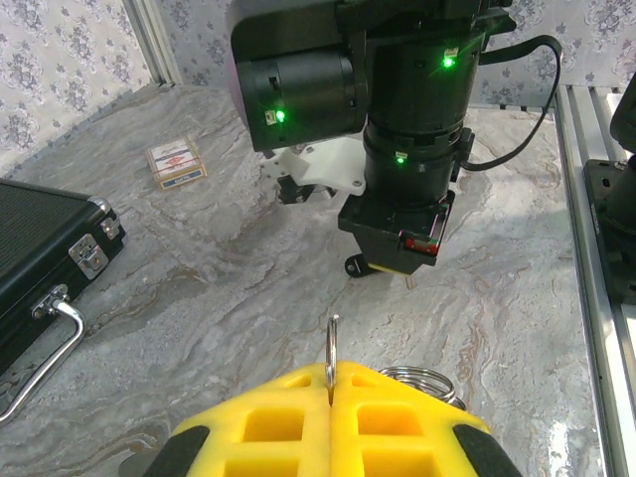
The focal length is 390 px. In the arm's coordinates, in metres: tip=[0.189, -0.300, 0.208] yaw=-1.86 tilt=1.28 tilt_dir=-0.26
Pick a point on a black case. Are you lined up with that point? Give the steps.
Black case: at (50, 250)
Going straight down, the gripper lands: below the picture
Error right in the picture ≈ -0.252 m
Error up in the picture ≈ 0.191 m
Picture right, in the arm's axes = (cos(yaw), sin(yaw)) = (cos(-1.86), sin(-1.86)) = (-0.285, -0.958)
Picture up, in the arm's axes = (-sin(yaw), cos(yaw)) = (0.958, -0.285)
Move = error right * picture right + error up * picture up = -0.252 * (-0.285, -0.958) + 0.191 * (0.958, -0.285) = (0.255, 0.187) m
New position = tip + move = (0.189, -0.300) + (0.255, 0.187) = (0.444, -0.113) m
Length of the move = sqrt(0.255^2 + 0.187^2) = 0.316 m
Lined up (within 0.02 m)? 0.316 >= 0.02, so no
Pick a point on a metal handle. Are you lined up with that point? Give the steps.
Metal handle: at (58, 305)
Going straight down, the gripper lands: below the picture
Error right in the picture ≈ -0.248 m
Error up in the picture ≈ 0.160 m
Picture right, in the arm's axes = (cos(yaw), sin(yaw)) = (cos(-1.86), sin(-1.86)) = (-0.285, -0.958)
Picture up, in the arm's axes = (-sin(yaw), cos(yaw)) = (0.958, -0.285)
Move = error right * picture right + error up * picture up = -0.248 * (-0.285, -0.958) + 0.160 * (0.958, -0.285) = (0.224, 0.192) m
New position = tip + move = (0.189, -0.300) + (0.224, 0.192) = (0.413, -0.108) m
Length of the move = sqrt(0.224^2 + 0.192^2) = 0.295 m
Lined up (within 0.02 m)? 0.295 >= 0.02, so no
